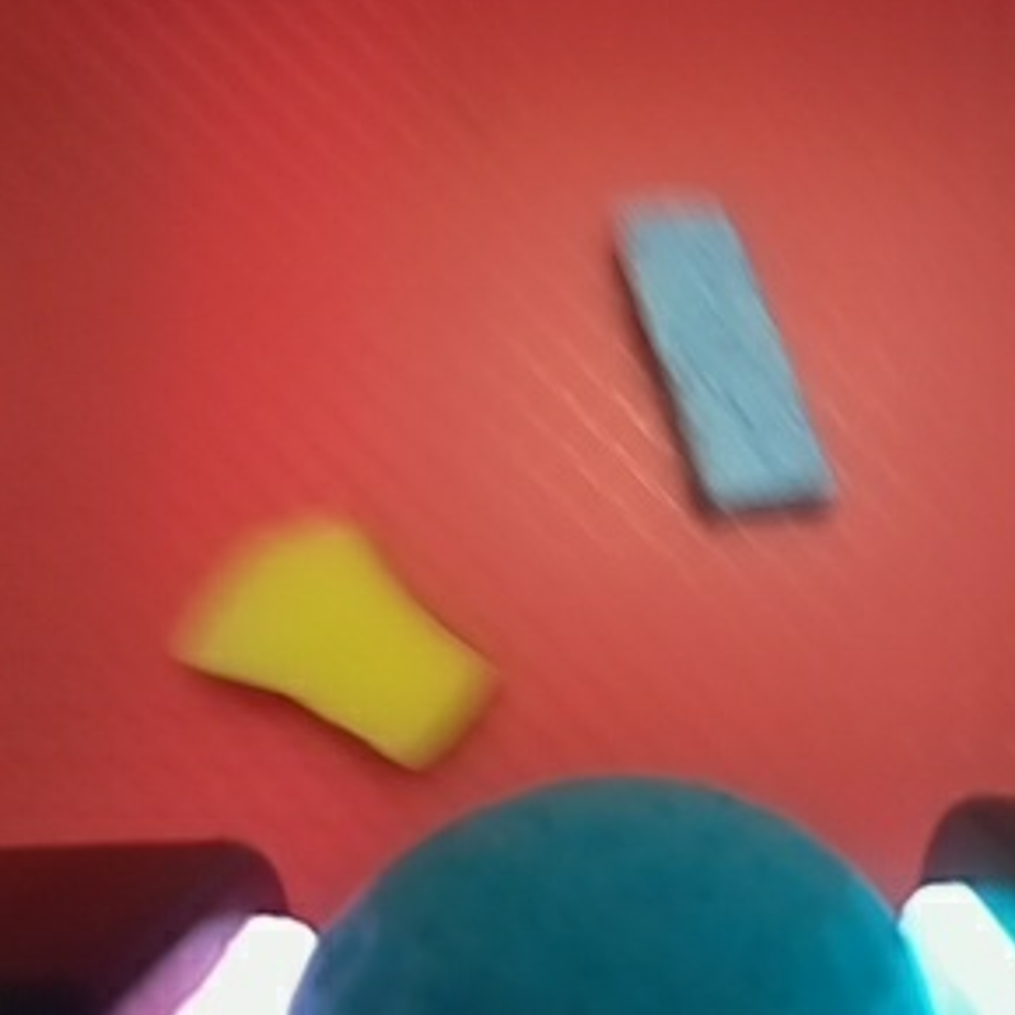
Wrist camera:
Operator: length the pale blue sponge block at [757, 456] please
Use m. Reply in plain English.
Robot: At full length, the pale blue sponge block at [757, 456] measures close to 0.067 m.
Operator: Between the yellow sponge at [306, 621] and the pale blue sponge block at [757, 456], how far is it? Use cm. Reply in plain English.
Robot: Going straight from the pale blue sponge block at [757, 456] to the yellow sponge at [306, 621] covers 9.8 cm.
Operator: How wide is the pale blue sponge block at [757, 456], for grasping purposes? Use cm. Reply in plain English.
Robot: The pale blue sponge block at [757, 456] is roughly 2.5 cm across.
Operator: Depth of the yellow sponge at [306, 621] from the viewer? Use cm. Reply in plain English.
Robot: The yellow sponge at [306, 621] lies at roughly 23.0 cm from the camera.
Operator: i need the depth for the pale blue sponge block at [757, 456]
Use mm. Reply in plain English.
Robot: The pale blue sponge block at [757, 456] lies at roughly 238 mm from the camera.
